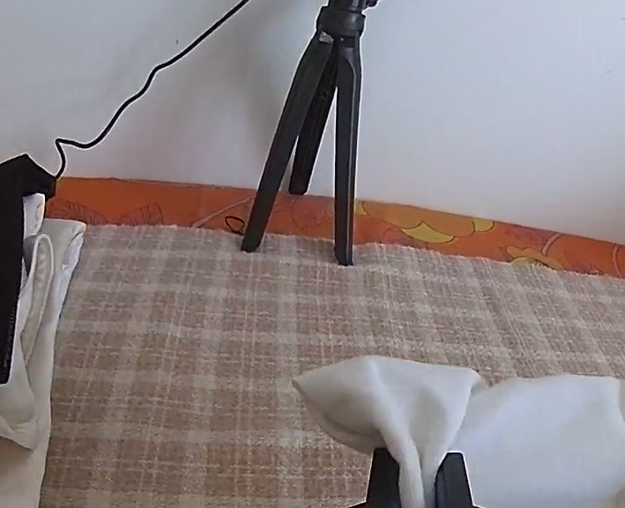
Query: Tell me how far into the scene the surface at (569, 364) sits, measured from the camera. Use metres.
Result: Approximately 0.348 metres
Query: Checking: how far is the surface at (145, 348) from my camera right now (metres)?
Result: Approximately 0.302 metres
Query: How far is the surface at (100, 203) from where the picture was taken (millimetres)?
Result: Approximately 431 millimetres
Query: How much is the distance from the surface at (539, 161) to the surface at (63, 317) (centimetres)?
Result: Approximately 42.8 centimetres
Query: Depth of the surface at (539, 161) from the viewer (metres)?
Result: Approximately 0.484 metres
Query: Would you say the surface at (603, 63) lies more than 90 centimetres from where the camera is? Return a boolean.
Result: False
